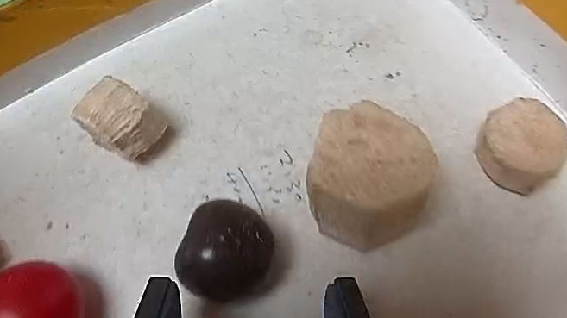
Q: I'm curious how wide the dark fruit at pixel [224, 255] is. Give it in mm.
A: 23
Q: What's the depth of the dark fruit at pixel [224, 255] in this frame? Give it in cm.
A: 12.9
